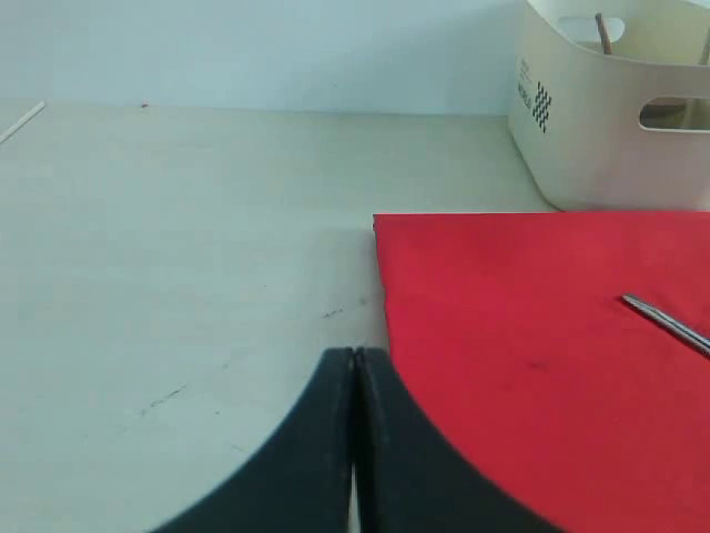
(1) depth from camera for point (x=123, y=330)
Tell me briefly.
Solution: Relative to the camera, point (x=123, y=330) sits at a depth of 36.0 centimeters.
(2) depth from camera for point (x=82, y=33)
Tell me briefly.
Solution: Relative to the camera, point (x=82, y=33) sits at a depth of 60.6 centimeters.
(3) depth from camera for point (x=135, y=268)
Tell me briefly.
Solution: Relative to the camera, point (x=135, y=268) sits at a depth of 41.3 centimeters.
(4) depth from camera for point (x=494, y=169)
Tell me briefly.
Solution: Relative to the camera, point (x=494, y=169) sits at a depth of 55.5 centimeters.
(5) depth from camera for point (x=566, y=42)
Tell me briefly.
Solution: Relative to the camera, point (x=566, y=42) sits at a depth of 43.6 centimeters.
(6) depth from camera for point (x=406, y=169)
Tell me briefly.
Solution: Relative to the camera, point (x=406, y=169) sits at a depth of 55.0 centimeters.
